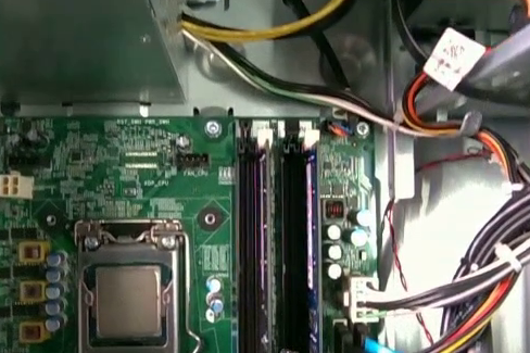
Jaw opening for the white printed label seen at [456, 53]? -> 1.4 cm
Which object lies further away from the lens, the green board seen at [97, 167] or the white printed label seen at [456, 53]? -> The green board
